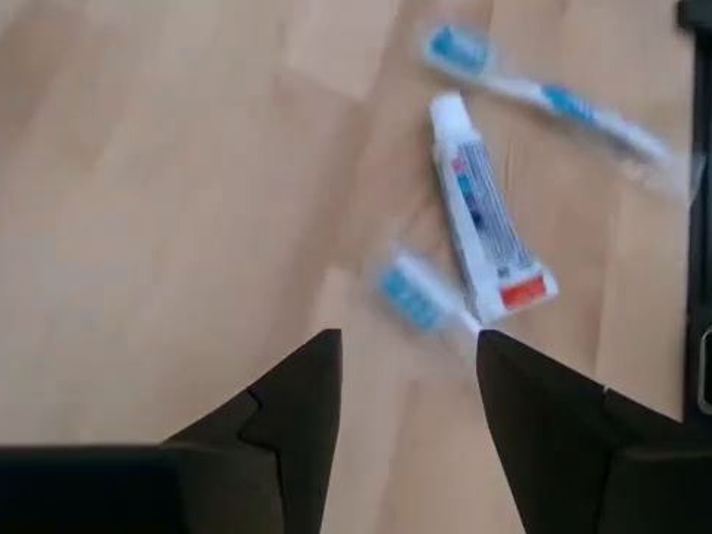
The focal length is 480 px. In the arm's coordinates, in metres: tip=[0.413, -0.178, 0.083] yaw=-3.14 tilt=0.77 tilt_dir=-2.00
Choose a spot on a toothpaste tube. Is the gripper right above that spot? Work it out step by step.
Toothpaste tube: at (485, 223)
Going straight down, the gripper lands at: (313, 389)
Offset right in the picture ≈ 0.073 m
Offset up in the picture ≈ 0.074 m
Picture right, in the arm's axes = (cos(yaw), sin(yaw)) = (cos(-3.14), sin(-3.14)) = (-1.000, -0.002)
Picture up, in the arm's axes = (-sin(yaw), cos(yaw)) = (0.002, -1.000)
Move = offset right × picture right + offset up × picture up = 0.073 × (-1.000, -0.002) + 0.074 × (0.002, -1.000) = (-0.073, -0.074) m
Goal = tip + move = (0.413, -0.178) + (-0.073, -0.074) = (0.340, -0.252) m
Distance to move = √((-0.073)² + (-0.074)²) = 0.104 m
Lined up (within 0.02 m)? 0.104 ≥ 0.02, so no
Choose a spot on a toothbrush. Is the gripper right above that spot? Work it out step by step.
Toothbrush: at (542, 97)
Going straight down, the gripper lands at: (313, 389)
Offset right in the picture ≈ 0.115 m
Offset up in the picture ≈ 0.156 m
Picture right, in the arm's axes = (cos(yaw), sin(yaw)) = (cos(-3.14), sin(-3.14)) = (-1.000, -0.002)
Picture up, in the arm's axes = (-sin(yaw), cos(yaw)) = (0.002, -1.000)
Move = offset right × picture right + offset up × picture up = 0.115 × (-1.000, -0.002) + 0.156 × (0.002, -1.000) = (-0.115, -0.156) m
Goal = tip + move = (0.413, -0.178) + (-0.115, -0.156) = (0.298, -0.334) m
Distance to move = √((-0.115)² + (-0.156)²) = 0.194 m
Lined up (within 0.02 m)? 0.194 ≥ 0.02, so no
